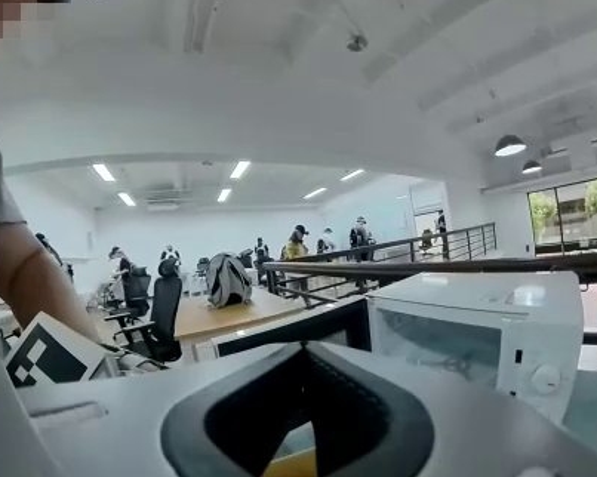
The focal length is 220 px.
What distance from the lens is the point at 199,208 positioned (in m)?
4.78

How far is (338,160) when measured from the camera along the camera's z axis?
9.844 feet

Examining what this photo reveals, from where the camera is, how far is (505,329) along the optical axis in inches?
10.18

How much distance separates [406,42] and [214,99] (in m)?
2.68

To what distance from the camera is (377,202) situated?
4916 millimetres

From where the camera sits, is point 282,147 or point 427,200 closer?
point 282,147

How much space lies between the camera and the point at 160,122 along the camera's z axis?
6.300 feet

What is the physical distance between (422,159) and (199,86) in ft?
12.65

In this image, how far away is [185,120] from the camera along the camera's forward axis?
2039 mm

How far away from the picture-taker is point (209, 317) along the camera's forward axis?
141.6cm

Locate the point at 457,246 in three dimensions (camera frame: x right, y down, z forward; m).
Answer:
(3.572, 0.193, 4.407)

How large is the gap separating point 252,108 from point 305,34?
1135 mm

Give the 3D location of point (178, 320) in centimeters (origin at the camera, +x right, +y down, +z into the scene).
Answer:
(-82.6, 56.5, 139.6)

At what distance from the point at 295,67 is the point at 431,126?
3.15 metres

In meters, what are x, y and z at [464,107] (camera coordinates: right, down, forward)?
(3.273, -2.603, 3.420)

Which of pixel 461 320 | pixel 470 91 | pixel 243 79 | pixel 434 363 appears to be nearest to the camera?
pixel 461 320

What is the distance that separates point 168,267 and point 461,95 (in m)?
5.24

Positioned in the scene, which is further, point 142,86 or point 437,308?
point 142,86

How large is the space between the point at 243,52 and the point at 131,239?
4356 mm

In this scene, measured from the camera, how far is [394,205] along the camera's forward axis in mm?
4792

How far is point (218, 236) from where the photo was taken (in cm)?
485.9

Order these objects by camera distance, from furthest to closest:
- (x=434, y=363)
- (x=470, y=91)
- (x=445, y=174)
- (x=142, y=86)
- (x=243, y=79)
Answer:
(x=445, y=174) → (x=470, y=91) → (x=243, y=79) → (x=142, y=86) → (x=434, y=363)
